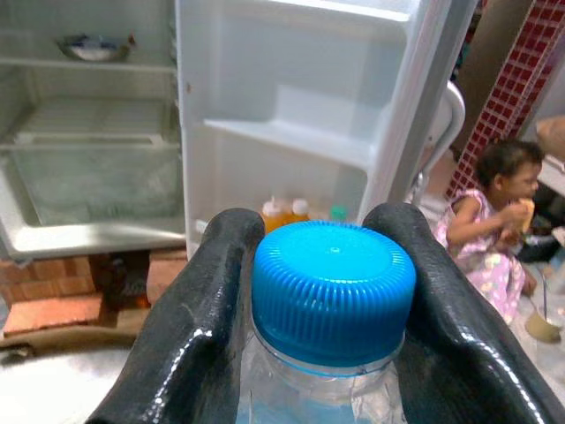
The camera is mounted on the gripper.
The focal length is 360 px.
Input: Can you tell how far the spot at pixel (355, 254) is from the camera (cm)? Leave out the unit.
Output: 7
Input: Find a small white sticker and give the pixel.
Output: Not found.
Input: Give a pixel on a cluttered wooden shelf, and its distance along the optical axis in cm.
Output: Cluttered wooden shelf not visible.
Input: If I'm looking through this camera, how far away is the spot at pixel (38, 129) (cm)? Leave out the unit.
Output: 81
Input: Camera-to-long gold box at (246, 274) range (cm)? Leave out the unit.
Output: No long gold box in this image.
Input: Where in the image do you see a blue-capped bottle, and how far from the camera (in cm)?
Output: (335, 286), 6 cm
